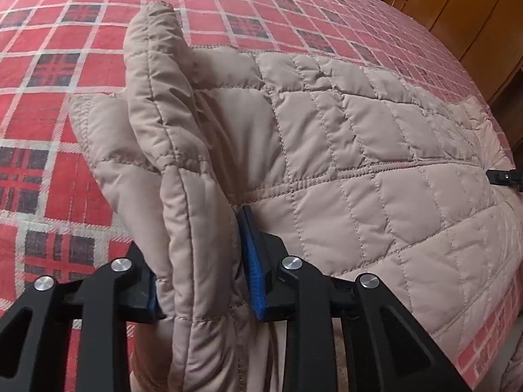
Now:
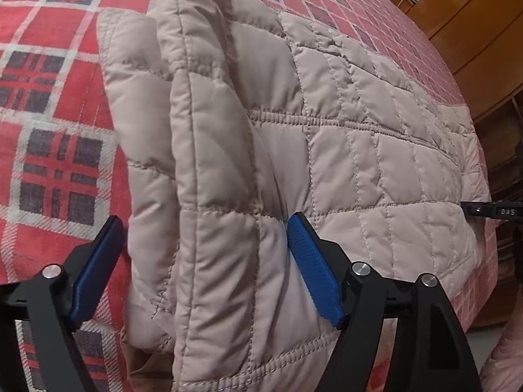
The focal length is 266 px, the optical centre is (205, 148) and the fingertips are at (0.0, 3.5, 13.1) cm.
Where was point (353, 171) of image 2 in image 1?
[352, 227]
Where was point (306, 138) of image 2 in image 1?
[291, 206]
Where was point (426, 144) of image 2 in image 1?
[440, 161]
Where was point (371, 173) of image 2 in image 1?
[376, 222]
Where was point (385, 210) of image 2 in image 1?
[398, 256]
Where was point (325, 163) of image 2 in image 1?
[317, 227]
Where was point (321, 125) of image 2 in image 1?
[308, 186]
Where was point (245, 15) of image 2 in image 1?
[214, 78]
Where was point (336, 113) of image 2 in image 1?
[326, 167]
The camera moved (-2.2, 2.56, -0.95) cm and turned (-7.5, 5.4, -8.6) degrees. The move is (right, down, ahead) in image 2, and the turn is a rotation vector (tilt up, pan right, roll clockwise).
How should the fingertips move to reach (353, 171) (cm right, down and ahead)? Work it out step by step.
Match in image 1: (352, 227)
Lens distortion: too large to triangulate
Depth by eye ≈ 14.9 cm
Right of the camera ≈ 9.4 cm
Down from the camera ≈ 1.5 cm
From the fingertips = (right, down, depth) − fingertips = (9.4, 1.5, 14.9) − (0.0, 3.5, 13.1) = (9.4, -2.0, 1.8) cm
Between the fingers? no
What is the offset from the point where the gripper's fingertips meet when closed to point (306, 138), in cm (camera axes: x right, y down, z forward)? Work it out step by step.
Match in image 1: (291, 206)
Lens distortion: too large to triangulate
Depth by eye ≈ 14.8 cm
Right of the camera ≈ 5.9 cm
Down from the camera ≈ -0.6 cm
From the fingertips = (right, down, depth) − fingertips = (5.9, -0.6, 14.8) − (0.0, 3.5, 13.1) = (5.9, -4.1, 1.7) cm
Between the fingers? no
